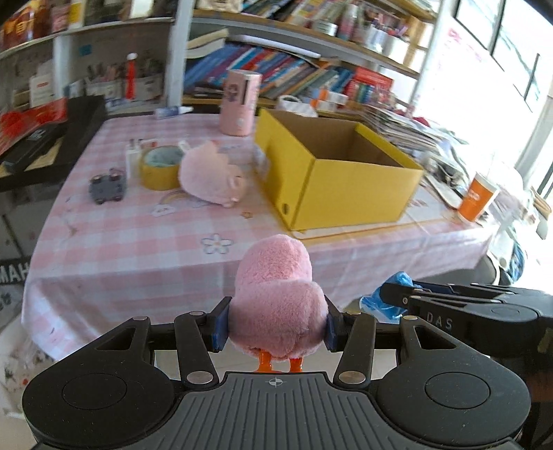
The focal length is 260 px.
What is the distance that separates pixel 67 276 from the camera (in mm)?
229

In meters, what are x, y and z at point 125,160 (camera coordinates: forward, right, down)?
(0.438, -0.296, -0.130)

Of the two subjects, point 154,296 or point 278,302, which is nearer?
point 278,302

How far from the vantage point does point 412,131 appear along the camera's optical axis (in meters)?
0.773

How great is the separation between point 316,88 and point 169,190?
694 millimetres

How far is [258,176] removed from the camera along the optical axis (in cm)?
47.1

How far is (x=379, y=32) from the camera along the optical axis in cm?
67.9

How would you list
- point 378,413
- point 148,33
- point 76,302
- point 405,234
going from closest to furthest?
point 378,413
point 76,302
point 405,234
point 148,33

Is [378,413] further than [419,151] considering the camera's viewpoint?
No

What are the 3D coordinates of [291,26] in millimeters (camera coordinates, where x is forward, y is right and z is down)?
(631, 44, -616)

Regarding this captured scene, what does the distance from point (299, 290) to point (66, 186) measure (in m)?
0.458

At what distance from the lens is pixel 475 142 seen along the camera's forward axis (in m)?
1.653

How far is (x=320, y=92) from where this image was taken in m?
0.832

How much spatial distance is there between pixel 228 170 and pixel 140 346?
1.041 ft

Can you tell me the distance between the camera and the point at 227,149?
1.774 feet

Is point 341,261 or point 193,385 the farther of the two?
point 341,261

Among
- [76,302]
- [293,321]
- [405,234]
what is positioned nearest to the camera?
[293,321]

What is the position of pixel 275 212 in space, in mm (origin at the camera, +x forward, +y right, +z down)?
(403, -1, -20)

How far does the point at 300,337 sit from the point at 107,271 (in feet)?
0.834

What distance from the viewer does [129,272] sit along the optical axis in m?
0.261

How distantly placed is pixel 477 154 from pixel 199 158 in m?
2.134

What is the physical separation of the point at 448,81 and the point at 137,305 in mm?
1892

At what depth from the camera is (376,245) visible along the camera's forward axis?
0.400 metres
